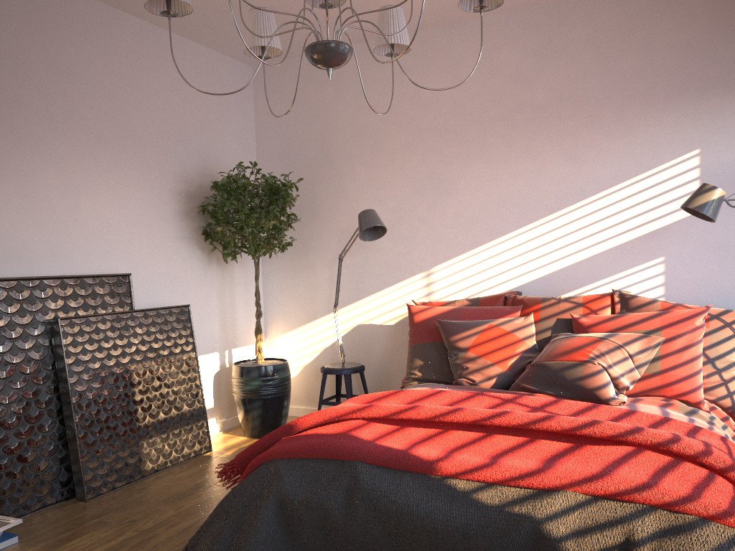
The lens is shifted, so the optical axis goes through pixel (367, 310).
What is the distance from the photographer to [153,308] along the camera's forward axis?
13.4 ft

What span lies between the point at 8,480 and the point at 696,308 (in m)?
3.88

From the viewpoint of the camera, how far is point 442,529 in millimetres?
2220

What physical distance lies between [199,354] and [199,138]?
5.25 feet

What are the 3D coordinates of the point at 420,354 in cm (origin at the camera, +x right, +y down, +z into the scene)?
(33, 27, 397)

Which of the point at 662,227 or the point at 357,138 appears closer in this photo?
the point at 662,227

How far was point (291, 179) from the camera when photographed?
17.0 ft

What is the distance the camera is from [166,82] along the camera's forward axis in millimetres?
4401

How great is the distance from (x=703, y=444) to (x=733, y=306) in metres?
1.96

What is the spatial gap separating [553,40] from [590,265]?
150 cm

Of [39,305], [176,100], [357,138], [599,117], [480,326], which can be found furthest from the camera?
[357,138]

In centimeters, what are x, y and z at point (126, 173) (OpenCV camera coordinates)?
(-155, -88, 409)

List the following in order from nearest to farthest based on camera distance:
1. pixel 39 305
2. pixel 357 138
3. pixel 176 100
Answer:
pixel 39 305, pixel 176 100, pixel 357 138

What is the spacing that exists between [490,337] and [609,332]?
66 centimetres

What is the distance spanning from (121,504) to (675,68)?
4.09 meters

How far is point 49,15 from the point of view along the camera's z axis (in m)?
3.60

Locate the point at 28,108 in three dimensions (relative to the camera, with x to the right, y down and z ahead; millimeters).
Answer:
(-1860, -1107, 3485)

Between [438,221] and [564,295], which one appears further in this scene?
[438,221]

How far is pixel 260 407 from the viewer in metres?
4.58

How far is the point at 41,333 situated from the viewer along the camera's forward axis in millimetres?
3444

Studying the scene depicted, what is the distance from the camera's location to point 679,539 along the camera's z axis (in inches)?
76.4

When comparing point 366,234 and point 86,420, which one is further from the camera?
point 366,234

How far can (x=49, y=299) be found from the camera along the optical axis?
138 inches
